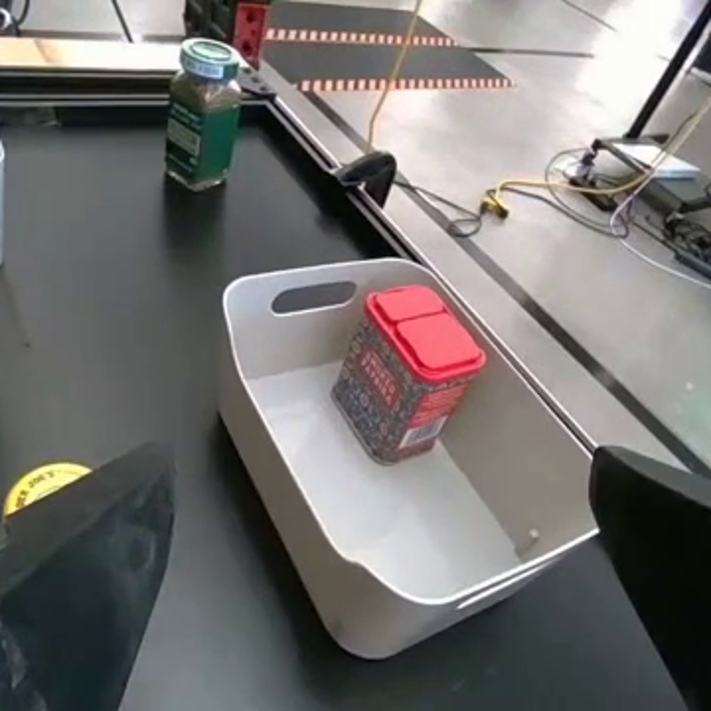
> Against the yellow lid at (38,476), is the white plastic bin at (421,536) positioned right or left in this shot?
Right
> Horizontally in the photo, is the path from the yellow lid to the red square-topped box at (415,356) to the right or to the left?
Right
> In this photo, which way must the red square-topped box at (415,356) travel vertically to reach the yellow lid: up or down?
Down
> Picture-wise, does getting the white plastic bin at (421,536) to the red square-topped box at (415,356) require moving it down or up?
Up
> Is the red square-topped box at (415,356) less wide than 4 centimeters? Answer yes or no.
No
